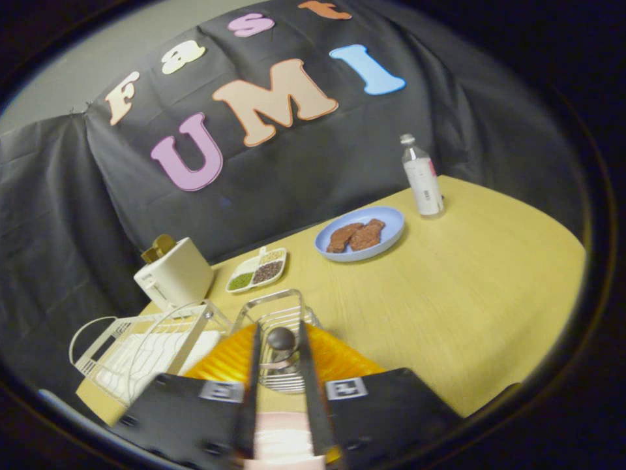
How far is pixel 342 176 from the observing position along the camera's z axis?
700 mm

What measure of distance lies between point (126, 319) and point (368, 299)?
1.785ft

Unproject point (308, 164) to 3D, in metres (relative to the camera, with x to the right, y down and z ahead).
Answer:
(-0.010, -0.272, 0.691)

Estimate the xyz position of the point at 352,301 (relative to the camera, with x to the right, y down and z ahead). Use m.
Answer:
(0.061, 0.111, 0.302)

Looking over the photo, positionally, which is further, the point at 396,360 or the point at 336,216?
the point at 336,216

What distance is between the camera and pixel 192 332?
21.6cm

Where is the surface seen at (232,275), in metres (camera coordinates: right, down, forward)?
(-0.202, 0.117, 0.506)

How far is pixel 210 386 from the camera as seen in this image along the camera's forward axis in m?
0.056

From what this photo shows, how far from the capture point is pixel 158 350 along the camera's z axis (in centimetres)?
28.1

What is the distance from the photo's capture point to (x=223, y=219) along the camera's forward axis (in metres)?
0.789

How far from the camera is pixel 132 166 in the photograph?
682mm

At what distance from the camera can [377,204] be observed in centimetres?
61.3

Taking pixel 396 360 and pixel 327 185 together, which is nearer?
pixel 396 360

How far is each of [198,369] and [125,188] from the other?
1.120m

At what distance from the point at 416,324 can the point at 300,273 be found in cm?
25.8

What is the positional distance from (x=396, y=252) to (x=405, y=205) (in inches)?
9.21

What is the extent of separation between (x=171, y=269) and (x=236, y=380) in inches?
16.98

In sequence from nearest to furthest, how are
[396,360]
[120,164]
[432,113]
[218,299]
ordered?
1. [396,360]
2. [218,299]
3. [432,113]
4. [120,164]

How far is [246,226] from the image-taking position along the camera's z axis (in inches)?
31.48

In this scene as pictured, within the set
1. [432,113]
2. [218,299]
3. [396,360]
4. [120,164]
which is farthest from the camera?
[120,164]

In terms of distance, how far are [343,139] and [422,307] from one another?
2.027 feet

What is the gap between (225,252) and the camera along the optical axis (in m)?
0.849

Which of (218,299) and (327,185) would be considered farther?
(327,185)
